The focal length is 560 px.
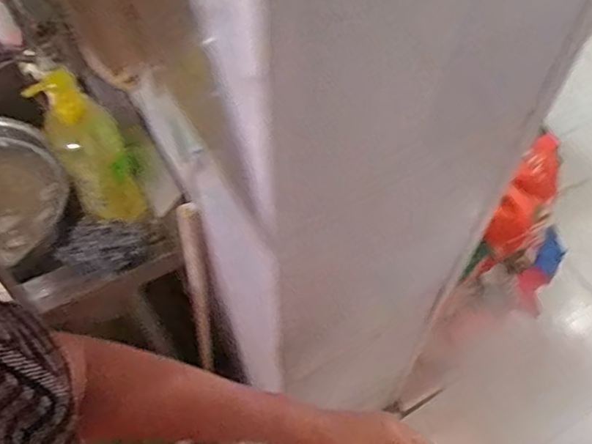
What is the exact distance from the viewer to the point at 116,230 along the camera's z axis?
2.672ft

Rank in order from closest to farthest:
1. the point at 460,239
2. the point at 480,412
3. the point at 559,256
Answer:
the point at 460,239 → the point at 559,256 → the point at 480,412

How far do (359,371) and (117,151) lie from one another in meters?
0.533

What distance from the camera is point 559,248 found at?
4.339 feet

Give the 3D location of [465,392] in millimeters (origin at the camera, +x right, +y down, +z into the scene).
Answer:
(459, 462, 1485)

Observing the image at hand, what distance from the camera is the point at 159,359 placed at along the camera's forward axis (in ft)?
1.656

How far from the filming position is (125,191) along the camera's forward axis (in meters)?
0.792

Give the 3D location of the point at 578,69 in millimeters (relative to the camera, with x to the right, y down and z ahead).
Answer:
(1022, -553, 1958)

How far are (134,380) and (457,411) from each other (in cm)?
116.5

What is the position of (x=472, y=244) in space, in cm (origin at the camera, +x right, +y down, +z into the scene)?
(22.7, 2.9, 70.4)

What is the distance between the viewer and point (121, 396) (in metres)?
0.488

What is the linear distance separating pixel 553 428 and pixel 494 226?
38.99 inches

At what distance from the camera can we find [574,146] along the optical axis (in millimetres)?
1953

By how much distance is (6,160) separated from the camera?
3.857 feet

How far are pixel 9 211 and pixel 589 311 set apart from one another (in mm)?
1593

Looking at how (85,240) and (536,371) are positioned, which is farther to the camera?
(536,371)

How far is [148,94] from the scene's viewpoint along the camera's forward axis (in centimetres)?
61.6

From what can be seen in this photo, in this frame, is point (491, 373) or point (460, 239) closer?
point (460, 239)

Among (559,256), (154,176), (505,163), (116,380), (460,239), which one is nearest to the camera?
(116,380)

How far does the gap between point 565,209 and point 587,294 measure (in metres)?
0.306

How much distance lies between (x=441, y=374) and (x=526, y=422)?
0.255 metres

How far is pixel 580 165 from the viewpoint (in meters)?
1.928

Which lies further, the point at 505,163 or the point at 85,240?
the point at 85,240
